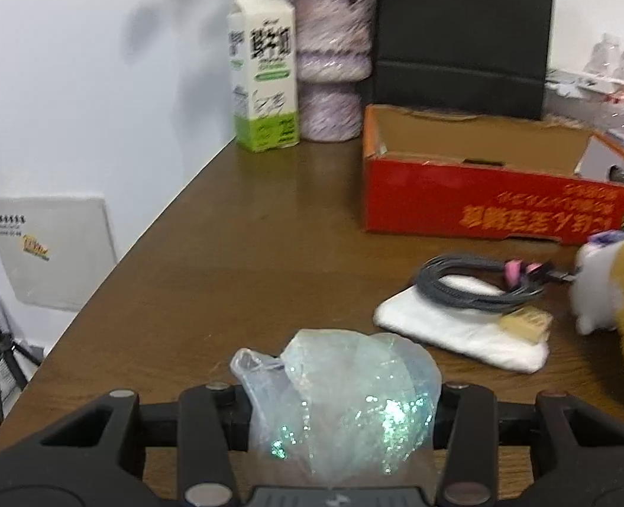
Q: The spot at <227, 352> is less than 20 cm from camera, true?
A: No.
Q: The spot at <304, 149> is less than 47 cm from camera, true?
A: No.
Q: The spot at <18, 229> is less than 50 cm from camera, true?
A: No.
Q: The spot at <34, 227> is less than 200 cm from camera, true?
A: Yes.
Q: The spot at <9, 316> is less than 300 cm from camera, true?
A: Yes.
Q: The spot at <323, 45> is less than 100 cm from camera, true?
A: Yes.
